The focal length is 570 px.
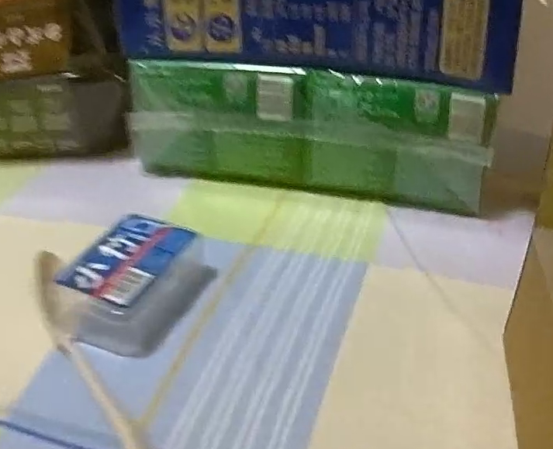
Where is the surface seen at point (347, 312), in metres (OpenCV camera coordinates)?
(0.039, 0.047, 0.315)

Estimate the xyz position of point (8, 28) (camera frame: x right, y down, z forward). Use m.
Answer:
(-0.206, -0.167, 0.415)

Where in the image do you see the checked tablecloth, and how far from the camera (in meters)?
(290, 351), 0.288 meters

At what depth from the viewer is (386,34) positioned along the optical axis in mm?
359

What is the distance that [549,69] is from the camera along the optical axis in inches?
34.04

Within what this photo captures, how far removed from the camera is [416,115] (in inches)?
14.70

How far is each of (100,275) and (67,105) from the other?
0.708ft

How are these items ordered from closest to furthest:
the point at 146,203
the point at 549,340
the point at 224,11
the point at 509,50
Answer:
the point at 549,340, the point at 509,50, the point at 224,11, the point at 146,203

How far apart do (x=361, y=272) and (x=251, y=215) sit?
93mm

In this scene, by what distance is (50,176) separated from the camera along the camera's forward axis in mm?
461

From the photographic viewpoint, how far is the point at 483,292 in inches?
13.07

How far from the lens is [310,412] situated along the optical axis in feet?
0.83

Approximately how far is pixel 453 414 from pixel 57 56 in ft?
1.23

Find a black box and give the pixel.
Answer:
(34, 80)

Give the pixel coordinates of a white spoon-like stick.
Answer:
(120, 424)

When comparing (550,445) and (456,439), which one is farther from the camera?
(456,439)

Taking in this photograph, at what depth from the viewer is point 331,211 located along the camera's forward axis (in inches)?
15.97

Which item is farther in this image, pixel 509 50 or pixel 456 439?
pixel 509 50

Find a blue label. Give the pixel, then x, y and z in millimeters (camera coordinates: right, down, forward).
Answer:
(135,281), at (-71, 28, 287)

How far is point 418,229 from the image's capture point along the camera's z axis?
1.274 feet

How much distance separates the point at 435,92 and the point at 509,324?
0.16 m
